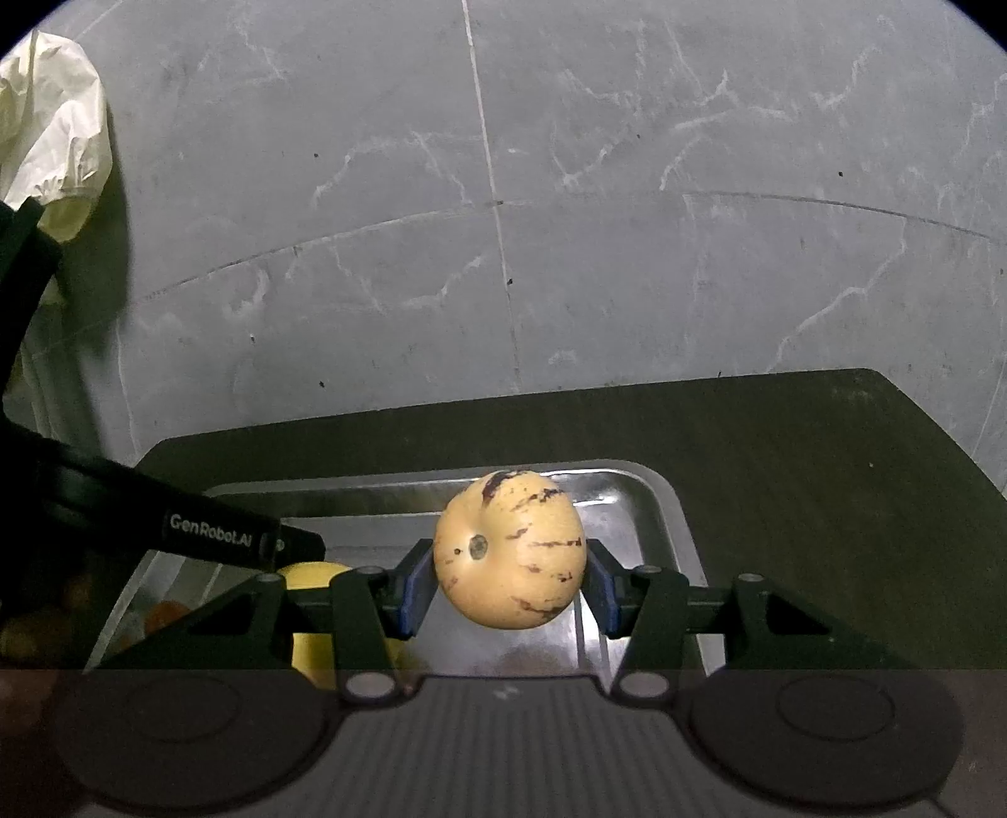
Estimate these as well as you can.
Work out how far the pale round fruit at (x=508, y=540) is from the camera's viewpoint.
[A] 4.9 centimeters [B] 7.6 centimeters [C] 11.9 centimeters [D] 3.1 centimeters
[C] 11.9 centimeters

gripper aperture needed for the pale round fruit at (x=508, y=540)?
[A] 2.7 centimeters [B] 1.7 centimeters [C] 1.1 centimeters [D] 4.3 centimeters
[D] 4.3 centimeters

